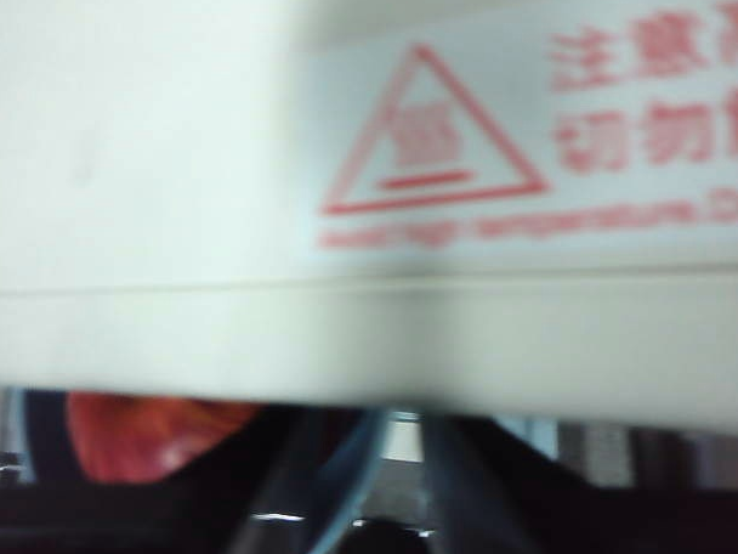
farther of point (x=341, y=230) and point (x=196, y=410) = Point (x=196, y=410).
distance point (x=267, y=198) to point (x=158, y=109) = 2.8cm.
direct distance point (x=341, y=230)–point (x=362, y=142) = 1.3cm.
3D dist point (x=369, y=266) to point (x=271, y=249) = 1.7cm.
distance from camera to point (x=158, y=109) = 9.5cm.
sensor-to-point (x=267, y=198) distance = 8.6cm.
